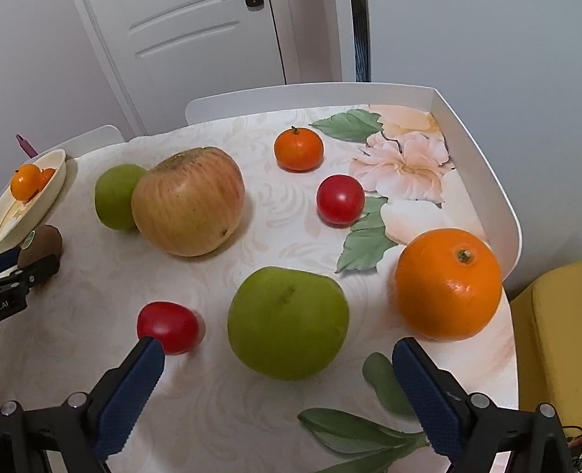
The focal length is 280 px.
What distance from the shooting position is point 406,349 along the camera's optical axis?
94mm

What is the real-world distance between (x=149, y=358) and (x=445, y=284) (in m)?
0.123

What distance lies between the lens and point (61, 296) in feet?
0.569

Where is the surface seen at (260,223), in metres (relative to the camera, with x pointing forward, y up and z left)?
(0.191, 0.009, 0.021)

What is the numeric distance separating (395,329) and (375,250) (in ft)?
0.169

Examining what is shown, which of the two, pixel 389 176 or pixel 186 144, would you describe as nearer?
pixel 389 176

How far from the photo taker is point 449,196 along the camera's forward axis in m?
0.182

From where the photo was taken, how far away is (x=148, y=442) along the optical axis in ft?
0.346

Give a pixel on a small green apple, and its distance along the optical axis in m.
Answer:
(288, 323), 0.097 m

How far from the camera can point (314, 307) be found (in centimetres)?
10.0

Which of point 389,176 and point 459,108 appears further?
point 459,108

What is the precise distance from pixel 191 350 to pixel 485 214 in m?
0.202

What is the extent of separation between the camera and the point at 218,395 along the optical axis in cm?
12.2

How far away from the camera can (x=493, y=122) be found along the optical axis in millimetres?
310

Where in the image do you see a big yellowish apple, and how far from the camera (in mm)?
(189, 201), 138 mm

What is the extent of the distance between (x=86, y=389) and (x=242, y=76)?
1.182m

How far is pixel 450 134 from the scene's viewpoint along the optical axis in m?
0.206

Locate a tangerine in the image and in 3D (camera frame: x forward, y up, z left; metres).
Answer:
(299,149), at (0.206, 0.066, -0.007)

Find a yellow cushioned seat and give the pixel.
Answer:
[568,343]

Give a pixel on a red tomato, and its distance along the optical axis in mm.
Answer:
(168,327), 126 mm

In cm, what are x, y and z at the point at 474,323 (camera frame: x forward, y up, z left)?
(10.1, -3.6, -8.2)

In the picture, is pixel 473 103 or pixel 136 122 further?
pixel 136 122
